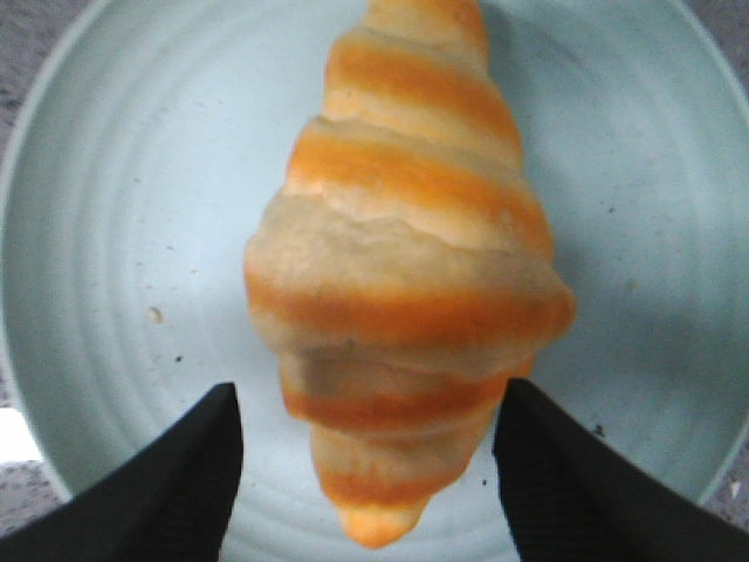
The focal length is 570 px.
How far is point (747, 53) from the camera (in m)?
0.179
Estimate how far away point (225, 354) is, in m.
0.170
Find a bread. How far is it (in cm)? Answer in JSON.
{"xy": [406, 292], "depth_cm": 12.0}
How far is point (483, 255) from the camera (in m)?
0.125
